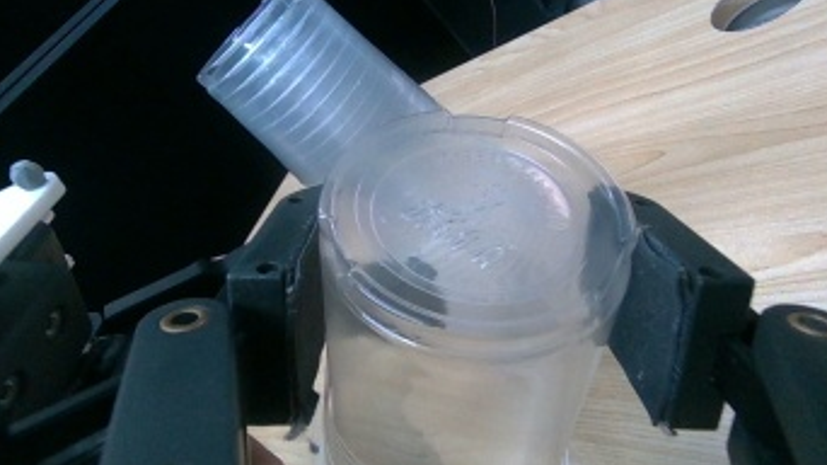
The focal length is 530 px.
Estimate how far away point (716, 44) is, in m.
0.292
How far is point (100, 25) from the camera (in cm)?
95.7
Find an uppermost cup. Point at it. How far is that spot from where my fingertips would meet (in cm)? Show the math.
Where the fingertips would meet: pixel (451, 233), depth ≈ 11.2 cm
Uppermost cup: pixel (298, 76), depth ≈ 16.4 cm
Forward = object depth − fingertip depth = 16.4 − 11.2 = 5.2 cm
Right of the fingertips ≈ -4.4 cm
Down from the fingertips ≈ -4.6 cm
Straight-line distance = √(forward² + right² + down²) = √(5.2² + (-4.4)² + (-4.6)²) = 8.2 cm
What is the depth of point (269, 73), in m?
0.163
